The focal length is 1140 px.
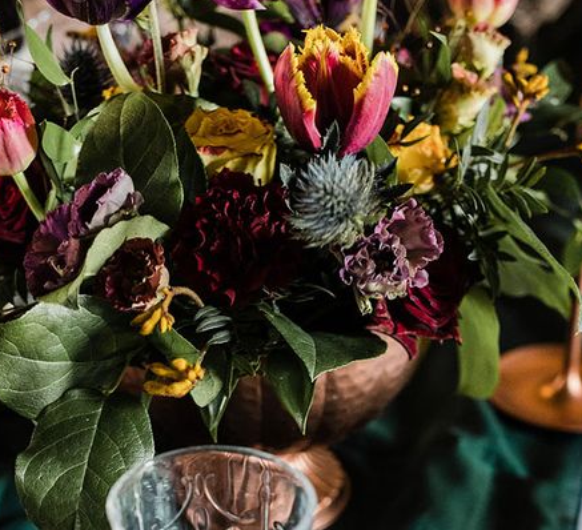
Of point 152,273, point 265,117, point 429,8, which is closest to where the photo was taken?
point 152,273

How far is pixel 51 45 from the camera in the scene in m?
0.60

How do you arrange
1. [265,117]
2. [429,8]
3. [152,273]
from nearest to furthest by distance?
[152,273] < [265,117] < [429,8]

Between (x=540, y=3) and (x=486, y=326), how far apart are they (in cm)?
68

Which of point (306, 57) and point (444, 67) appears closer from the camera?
point (306, 57)

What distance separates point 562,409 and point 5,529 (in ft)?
1.21

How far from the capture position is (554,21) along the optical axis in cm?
131

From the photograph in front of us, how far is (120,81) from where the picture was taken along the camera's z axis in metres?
0.54

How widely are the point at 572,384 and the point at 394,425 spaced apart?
13cm

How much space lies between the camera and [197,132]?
532mm

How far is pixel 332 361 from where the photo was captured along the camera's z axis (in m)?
0.51

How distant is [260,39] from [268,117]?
0.04 meters

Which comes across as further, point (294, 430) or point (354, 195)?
point (294, 430)

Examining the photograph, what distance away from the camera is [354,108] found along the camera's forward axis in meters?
0.49

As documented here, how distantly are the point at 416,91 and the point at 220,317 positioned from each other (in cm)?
17

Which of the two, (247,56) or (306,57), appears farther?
(247,56)

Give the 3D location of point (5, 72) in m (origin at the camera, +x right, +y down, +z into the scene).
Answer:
(-0.13, -0.09, 0.53)

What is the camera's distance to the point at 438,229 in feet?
1.82

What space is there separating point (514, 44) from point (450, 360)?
1.53 feet

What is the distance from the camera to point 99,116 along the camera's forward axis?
20.8 inches

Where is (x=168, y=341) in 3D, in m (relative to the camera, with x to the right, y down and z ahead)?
(-0.05, 0.03, 0.51)

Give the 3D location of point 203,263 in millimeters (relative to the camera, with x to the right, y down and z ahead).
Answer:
(-38, -1, 499)

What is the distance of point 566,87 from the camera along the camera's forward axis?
0.70 meters
